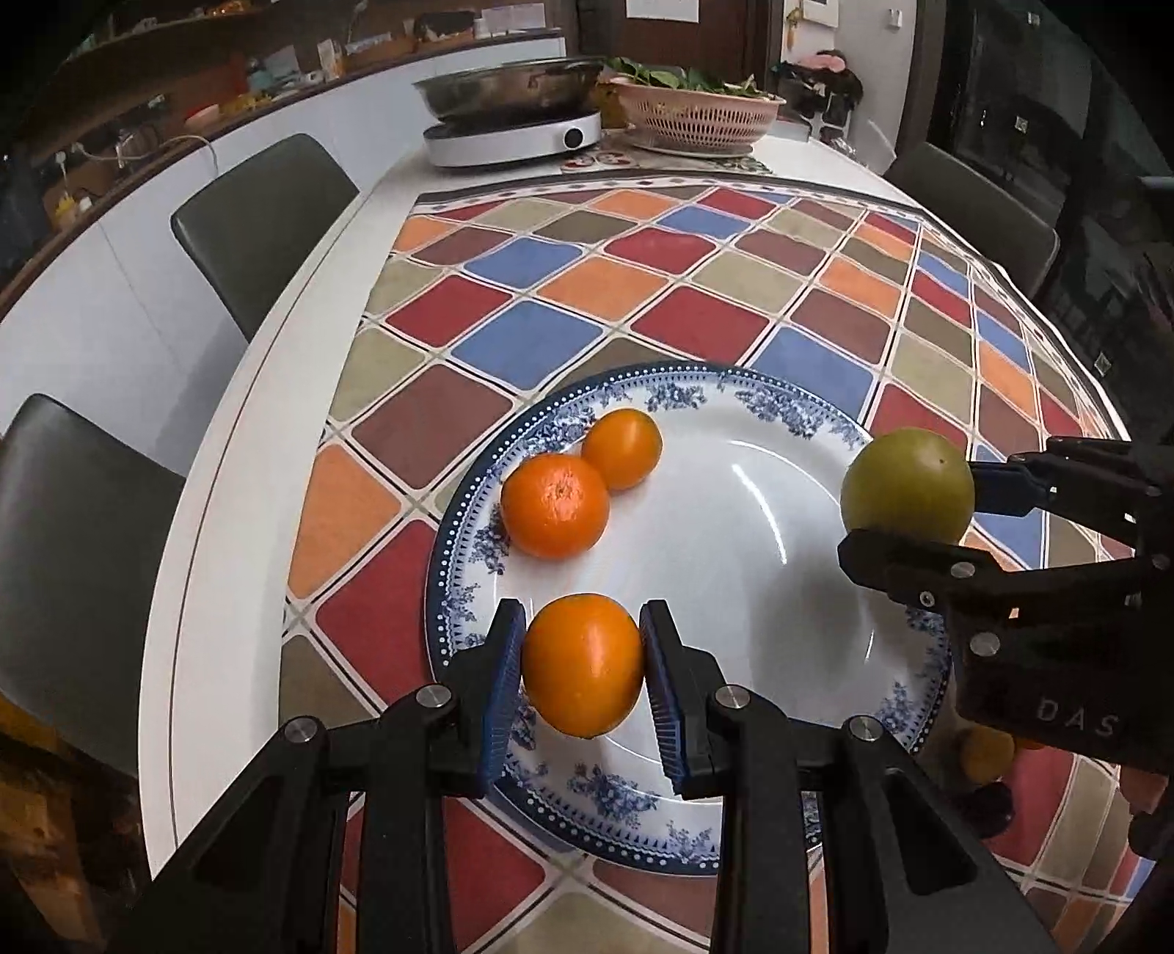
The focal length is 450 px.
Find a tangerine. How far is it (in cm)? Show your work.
Pixel: (556, 505)
Endpoints: (501, 506), (609, 506)
Span in the image = 609 - 501 = 108 px
Real span ≈ 3.9 cm
Distance = focal length × real span / span in the image = 450 × 3.9 / 108 = 16.2 cm
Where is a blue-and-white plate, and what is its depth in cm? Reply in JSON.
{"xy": [731, 531], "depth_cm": 17.8}
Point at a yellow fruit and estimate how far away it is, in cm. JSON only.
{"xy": [910, 485], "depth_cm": 10.6}
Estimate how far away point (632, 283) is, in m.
0.28
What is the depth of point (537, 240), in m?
0.33
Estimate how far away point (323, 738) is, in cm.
6.6
